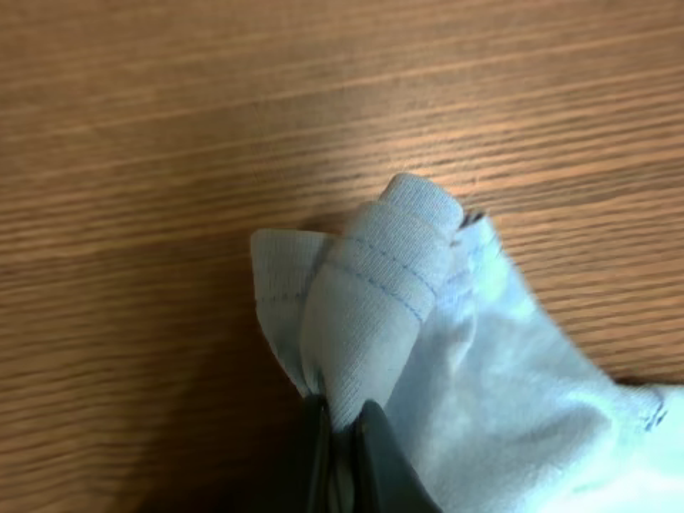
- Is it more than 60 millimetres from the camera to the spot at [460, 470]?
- Yes
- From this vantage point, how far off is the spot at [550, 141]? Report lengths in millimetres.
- ~163 millimetres
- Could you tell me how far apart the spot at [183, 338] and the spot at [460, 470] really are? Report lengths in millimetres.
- ~107 millimetres
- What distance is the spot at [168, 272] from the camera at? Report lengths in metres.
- ~0.160 metres
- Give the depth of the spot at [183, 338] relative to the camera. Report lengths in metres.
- ~0.162 metres
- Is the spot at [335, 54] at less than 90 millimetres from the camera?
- No
